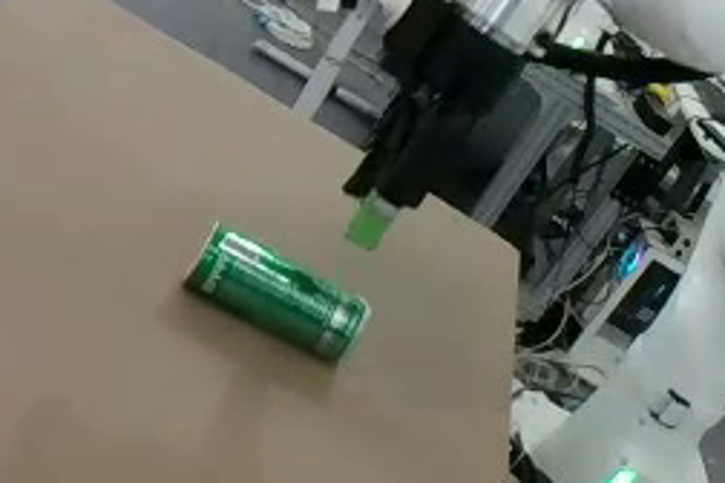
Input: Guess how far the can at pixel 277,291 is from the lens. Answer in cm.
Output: 74.6 centimetres or so.
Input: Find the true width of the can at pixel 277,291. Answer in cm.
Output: Roughly 5.3 centimetres.
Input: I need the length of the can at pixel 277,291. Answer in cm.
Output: Best guess, 12.8 centimetres.
